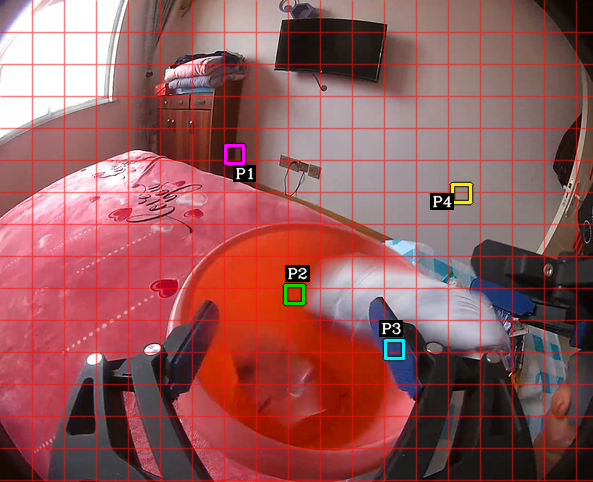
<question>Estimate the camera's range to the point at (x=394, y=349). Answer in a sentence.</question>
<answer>The point at (x=394, y=349) appears at a camera distance of 0.08 meters.</answer>
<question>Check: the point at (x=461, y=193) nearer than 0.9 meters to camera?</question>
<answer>no</answer>
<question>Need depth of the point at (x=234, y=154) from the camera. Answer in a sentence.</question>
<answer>The point at (x=234, y=154) appears at a camera distance of 1.89 meters.</answer>
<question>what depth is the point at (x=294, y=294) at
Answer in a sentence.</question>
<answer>In this image, the depth of the point at (x=294, y=294) is roughly 0.24 meters.</answer>
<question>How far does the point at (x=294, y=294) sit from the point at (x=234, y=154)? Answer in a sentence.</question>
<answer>The distance of the point at (x=234, y=154) from the point at (x=294, y=294) is about 1.93 meters.</answer>
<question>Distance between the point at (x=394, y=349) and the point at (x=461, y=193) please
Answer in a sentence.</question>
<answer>The distance from the point at (x=394, y=349) to the point at (x=461, y=193) is 1.50 meters.</answer>
